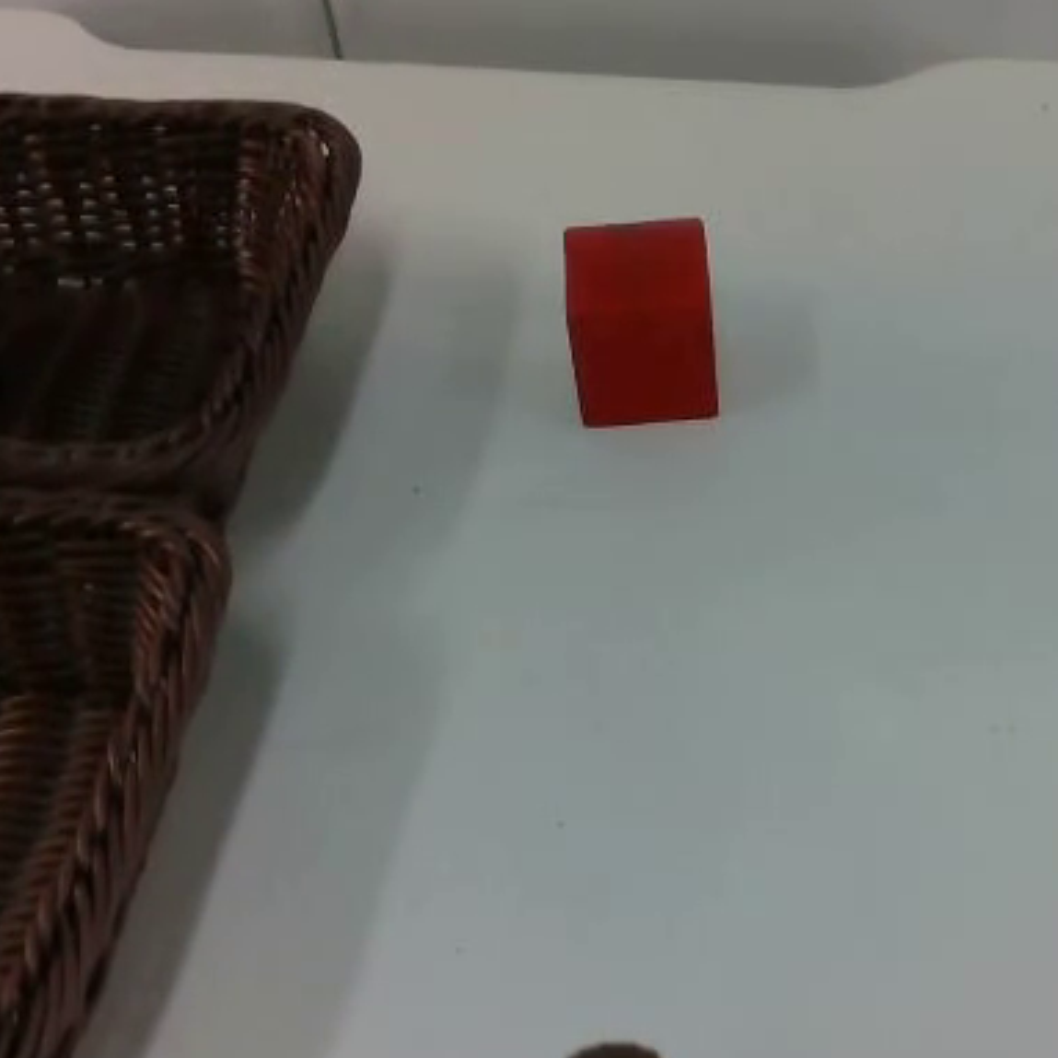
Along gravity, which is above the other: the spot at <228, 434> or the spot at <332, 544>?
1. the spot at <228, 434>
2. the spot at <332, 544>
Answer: 1
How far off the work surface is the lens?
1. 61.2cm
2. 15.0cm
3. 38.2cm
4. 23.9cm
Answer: 3
